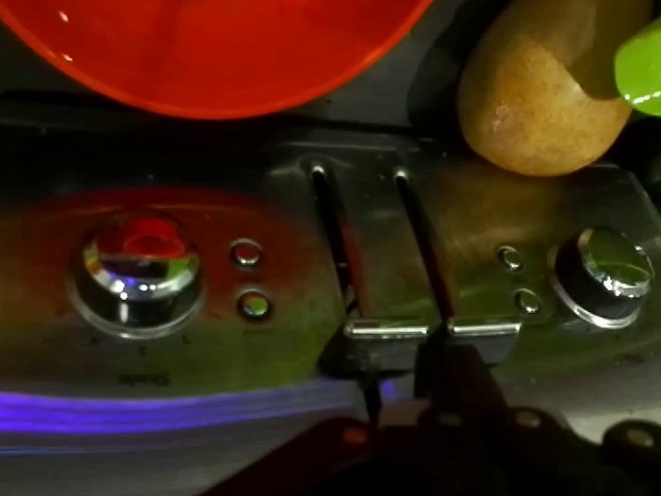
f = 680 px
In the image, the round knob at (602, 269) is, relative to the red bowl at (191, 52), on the right.
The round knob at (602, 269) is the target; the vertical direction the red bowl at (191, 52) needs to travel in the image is down.
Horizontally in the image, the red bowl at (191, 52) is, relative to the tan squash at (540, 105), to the left.
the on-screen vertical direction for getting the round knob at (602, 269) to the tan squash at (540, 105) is up
